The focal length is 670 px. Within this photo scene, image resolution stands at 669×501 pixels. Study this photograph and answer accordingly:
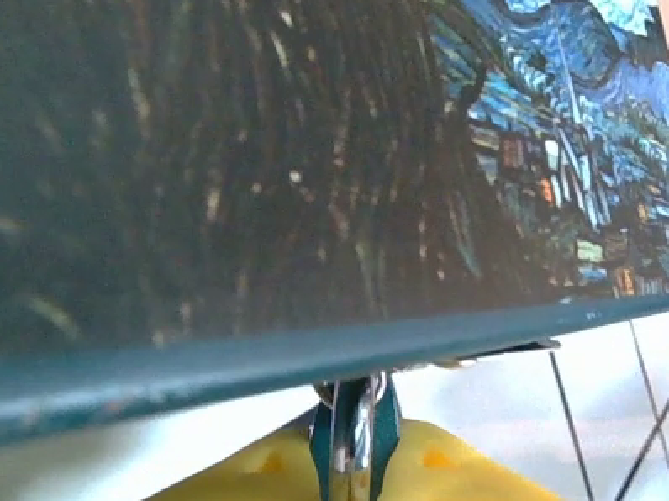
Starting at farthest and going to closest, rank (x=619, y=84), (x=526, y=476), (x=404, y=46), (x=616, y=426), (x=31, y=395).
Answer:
(x=616, y=426) > (x=526, y=476) > (x=619, y=84) > (x=404, y=46) > (x=31, y=395)

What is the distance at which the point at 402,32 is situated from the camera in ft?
0.213

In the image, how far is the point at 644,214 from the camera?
10.1 centimetres

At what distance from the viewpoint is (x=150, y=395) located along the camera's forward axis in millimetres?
40

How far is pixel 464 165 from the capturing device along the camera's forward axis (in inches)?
2.66

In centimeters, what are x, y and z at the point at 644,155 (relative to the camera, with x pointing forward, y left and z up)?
(10.7, -5.1, 1.5)

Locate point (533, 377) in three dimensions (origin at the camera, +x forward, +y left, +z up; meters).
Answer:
(0.233, -0.070, -0.044)

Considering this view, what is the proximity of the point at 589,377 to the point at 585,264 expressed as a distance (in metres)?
0.210

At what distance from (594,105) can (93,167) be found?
7.9 cm

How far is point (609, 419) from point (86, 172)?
28.5 cm

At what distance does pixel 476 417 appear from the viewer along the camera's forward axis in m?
0.199

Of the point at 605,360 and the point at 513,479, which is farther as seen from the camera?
the point at 605,360

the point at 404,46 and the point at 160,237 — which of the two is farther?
the point at 404,46

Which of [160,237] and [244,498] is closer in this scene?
[160,237]

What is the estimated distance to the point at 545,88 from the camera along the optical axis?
0.280ft

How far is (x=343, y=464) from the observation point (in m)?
0.073

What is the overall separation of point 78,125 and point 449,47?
4.4cm

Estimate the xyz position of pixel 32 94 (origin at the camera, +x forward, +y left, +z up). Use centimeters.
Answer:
(3.7, 1.7, 0.9)

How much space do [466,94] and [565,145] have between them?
2.2 centimetres

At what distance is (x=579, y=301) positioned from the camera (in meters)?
0.079

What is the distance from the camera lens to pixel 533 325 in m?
0.070

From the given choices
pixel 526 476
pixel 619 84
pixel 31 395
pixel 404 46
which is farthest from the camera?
pixel 526 476
